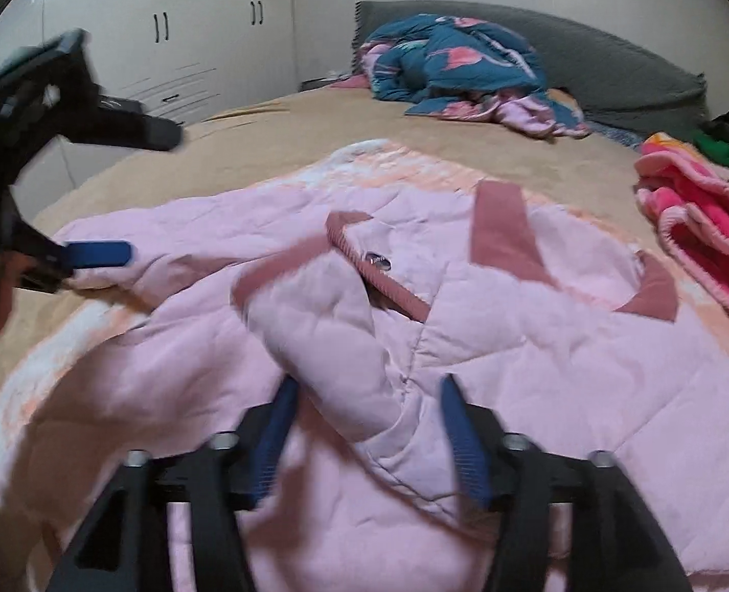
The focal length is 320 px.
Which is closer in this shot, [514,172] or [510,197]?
[510,197]

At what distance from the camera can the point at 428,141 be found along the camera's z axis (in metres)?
0.589

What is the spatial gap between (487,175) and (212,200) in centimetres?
39.0

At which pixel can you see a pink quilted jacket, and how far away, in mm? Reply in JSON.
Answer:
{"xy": [551, 355], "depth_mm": 136}

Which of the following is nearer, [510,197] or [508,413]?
[508,413]

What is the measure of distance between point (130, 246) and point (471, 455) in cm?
22.4

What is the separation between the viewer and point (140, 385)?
5.85 inches

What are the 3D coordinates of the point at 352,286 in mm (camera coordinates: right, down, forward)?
(-5, -4, 150)

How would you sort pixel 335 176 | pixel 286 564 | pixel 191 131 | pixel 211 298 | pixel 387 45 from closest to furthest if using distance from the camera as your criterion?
pixel 286 564 → pixel 211 298 → pixel 335 176 → pixel 191 131 → pixel 387 45

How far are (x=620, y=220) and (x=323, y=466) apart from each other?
53.5cm

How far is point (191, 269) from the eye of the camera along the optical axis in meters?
0.215

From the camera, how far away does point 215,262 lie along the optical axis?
0.721 ft

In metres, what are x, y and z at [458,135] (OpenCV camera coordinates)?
(0.216, -0.374, 0.639)

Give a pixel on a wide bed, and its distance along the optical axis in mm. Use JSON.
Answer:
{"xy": [290, 120], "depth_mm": 802}

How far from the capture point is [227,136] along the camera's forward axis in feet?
2.387

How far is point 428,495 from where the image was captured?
0.324 feet

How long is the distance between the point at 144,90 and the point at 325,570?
2.290m

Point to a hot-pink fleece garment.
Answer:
(719, 238)

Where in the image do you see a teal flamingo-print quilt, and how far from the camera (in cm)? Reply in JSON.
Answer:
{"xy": [453, 64], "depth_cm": 73.3}

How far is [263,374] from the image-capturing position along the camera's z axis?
162 millimetres

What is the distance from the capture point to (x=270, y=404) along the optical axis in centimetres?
9.6
